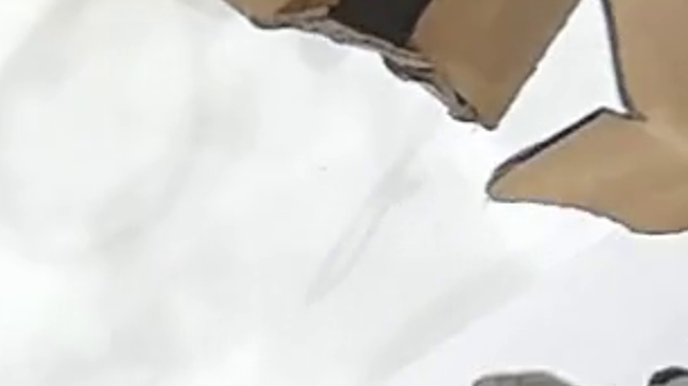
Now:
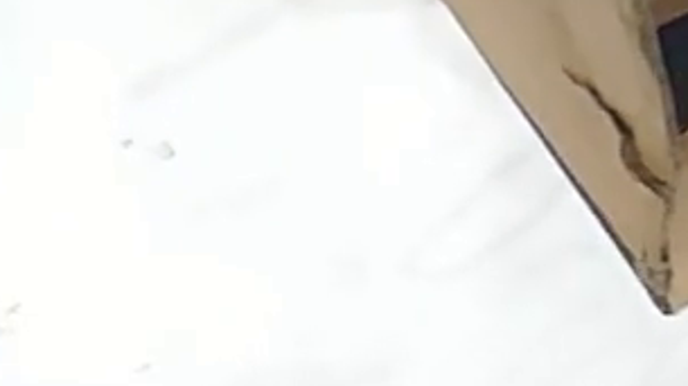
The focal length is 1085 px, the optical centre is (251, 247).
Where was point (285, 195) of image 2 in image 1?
[68, 141]
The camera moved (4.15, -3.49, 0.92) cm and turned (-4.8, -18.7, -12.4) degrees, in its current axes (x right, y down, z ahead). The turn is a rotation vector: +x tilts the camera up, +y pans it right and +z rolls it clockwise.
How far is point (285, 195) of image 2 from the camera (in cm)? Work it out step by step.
In image 1: (68, 141)
Lens distortion: small
With the camera's turn undone = (68, 141) rotated by (4.8, 18.7, 12.4) degrees = (460, 49)
Shift in x = 460 - 285 = 175 px
Pixels from centre = 460 - 251 = 209 px
Depth = (focal length * move right - pixels from centre * move ahead) / shift = (1085 * 4.15 - 209 * 0.92) / 175 = (4502.75 - 192.28) / 175 = 4310.47 / 175 = 24.6 cm
